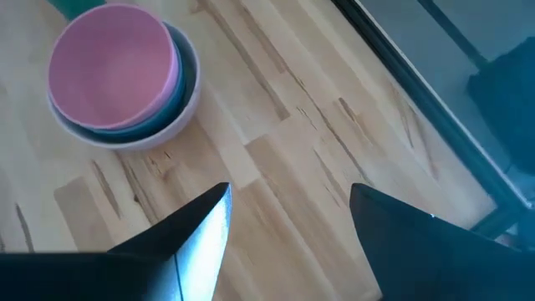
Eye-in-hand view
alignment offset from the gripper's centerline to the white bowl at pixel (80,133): Left 23 centimetres, down 4 centimetres
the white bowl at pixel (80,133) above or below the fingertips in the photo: Above
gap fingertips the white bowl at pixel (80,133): 31 centimetres
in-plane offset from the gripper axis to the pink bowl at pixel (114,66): Left 21 centimetres, up 4 centimetres
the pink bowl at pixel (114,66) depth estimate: 36 centimetres
